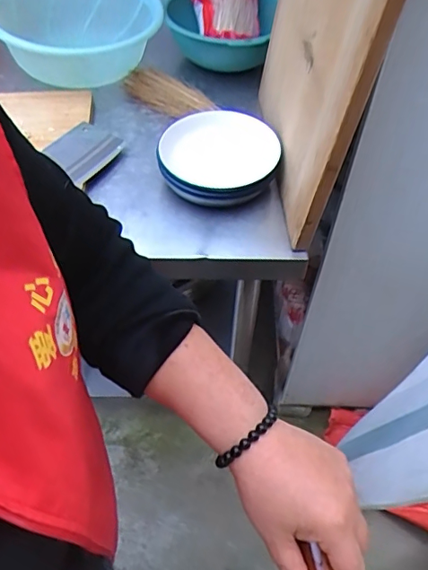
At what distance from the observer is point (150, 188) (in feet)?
2.826

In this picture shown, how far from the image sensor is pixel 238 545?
120.9 cm

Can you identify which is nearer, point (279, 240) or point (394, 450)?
point (279, 240)

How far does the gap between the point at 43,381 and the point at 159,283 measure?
0.180 metres

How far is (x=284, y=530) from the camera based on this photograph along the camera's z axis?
1.179ft

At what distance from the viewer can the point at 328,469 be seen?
1.221ft

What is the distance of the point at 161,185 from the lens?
2.811 ft

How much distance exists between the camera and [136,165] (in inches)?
35.38

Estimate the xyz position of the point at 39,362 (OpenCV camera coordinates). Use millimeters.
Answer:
(-88, 39, 256)

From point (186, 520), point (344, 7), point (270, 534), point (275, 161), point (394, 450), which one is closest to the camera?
point (270, 534)

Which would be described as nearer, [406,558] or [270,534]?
[270,534]

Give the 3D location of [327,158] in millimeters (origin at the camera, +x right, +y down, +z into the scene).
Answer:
(146, -163, 643)

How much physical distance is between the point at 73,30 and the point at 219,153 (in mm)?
552

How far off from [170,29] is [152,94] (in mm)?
170

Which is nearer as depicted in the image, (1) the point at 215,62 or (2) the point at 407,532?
(1) the point at 215,62

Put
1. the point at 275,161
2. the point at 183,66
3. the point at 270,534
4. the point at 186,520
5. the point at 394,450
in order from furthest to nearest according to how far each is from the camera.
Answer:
the point at 186,520 → the point at 183,66 → the point at 394,450 → the point at 275,161 → the point at 270,534

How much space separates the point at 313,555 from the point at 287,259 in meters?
0.475

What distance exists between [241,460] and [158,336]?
112 millimetres

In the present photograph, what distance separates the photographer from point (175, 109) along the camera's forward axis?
0.996 m

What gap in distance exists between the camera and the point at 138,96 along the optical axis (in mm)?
1046

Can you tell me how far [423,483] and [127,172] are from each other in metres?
0.767

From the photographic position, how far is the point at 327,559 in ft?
1.196

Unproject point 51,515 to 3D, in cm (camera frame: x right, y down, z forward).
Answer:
(-8.5, 12.0, 26.6)
